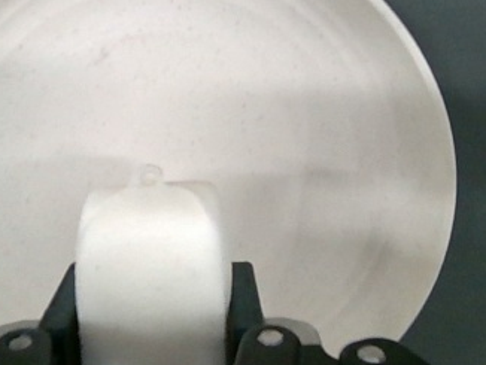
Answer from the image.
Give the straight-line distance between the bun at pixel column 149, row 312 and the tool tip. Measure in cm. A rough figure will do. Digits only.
4
